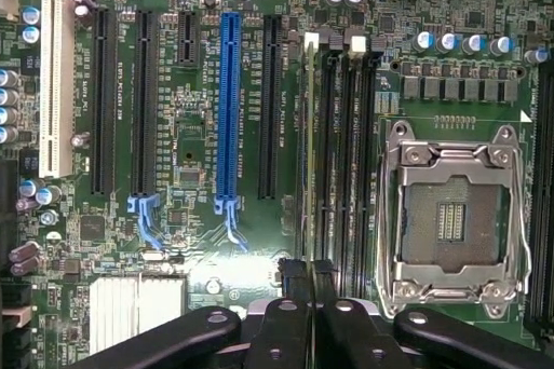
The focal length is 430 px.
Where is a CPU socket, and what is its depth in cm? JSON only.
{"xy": [453, 242], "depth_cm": 22.1}
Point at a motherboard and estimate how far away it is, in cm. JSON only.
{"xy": [239, 105], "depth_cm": 21.4}
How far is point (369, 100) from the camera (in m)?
0.216
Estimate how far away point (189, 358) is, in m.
0.091
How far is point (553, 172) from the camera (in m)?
0.224
